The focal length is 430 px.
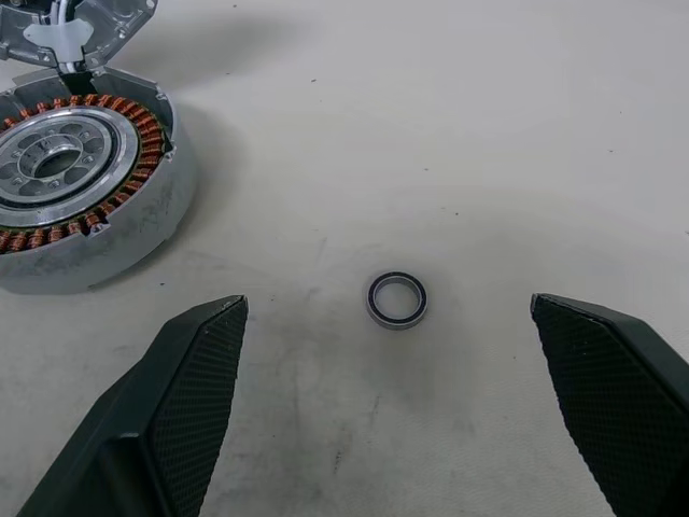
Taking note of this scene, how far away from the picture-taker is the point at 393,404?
12.1cm

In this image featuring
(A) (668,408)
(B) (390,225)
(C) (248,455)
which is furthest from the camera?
(B) (390,225)

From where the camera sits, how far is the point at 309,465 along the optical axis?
0.11 metres

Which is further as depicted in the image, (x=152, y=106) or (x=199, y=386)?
(x=152, y=106)

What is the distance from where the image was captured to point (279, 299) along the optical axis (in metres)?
0.14

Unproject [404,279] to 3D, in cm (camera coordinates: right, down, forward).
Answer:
(2.1, 0.7, 14.0)

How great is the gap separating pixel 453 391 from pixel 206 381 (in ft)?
0.25

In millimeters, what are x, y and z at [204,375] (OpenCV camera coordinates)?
(-23, 20, 72)

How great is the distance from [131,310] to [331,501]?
0.281 ft

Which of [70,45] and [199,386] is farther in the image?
[70,45]

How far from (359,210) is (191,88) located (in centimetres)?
10.5

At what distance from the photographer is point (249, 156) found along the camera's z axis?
0.563ft

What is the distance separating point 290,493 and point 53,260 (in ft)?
0.33

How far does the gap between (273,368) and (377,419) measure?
3.4cm

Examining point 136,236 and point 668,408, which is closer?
point 668,408

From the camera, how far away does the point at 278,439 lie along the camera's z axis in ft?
0.38

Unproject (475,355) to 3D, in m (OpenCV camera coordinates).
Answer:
(0.041, 0.030, 0.127)

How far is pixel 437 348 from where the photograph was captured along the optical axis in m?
0.13

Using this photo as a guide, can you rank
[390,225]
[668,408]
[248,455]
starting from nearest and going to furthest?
[668,408] < [248,455] < [390,225]

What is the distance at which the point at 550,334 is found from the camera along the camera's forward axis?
93 mm

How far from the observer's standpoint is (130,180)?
0.479 ft

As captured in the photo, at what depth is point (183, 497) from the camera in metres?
0.06

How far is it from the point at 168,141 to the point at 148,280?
0.05 meters
